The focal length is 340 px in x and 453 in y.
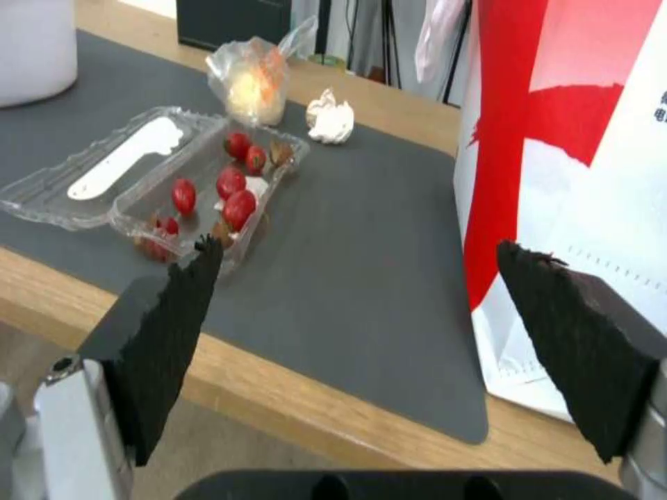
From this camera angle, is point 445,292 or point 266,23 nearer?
point 445,292

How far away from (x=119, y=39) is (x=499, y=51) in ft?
2.175

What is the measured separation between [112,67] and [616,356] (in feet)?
2.043

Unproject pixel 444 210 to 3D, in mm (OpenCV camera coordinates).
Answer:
(136, -38, 419)

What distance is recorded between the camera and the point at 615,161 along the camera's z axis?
0.173 metres

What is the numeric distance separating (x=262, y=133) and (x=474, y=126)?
0.243m

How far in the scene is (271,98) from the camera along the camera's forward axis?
17.82 inches

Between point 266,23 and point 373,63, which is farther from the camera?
point 373,63

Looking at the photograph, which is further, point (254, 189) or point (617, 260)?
point (254, 189)

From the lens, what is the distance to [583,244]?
0.191 meters

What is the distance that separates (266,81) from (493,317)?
358mm

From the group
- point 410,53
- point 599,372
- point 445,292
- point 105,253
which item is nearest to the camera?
point 599,372

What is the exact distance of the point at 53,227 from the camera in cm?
26.9

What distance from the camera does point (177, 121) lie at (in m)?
0.391

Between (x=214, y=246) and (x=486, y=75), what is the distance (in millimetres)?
223

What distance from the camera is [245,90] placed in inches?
17.16

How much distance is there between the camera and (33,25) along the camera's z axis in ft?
1.176

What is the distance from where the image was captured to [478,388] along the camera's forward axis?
0.249 m

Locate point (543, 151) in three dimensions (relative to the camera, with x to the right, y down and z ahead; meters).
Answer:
(0.122, -0.043, 0.196)

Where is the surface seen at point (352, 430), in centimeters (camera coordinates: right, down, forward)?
(1.1, 8.4, 21.0)

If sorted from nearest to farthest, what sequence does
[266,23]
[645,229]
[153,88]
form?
[645,229] → [153,88] → [266,23]

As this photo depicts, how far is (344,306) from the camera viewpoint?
0.277 meters

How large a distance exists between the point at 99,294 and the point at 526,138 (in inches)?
11.61
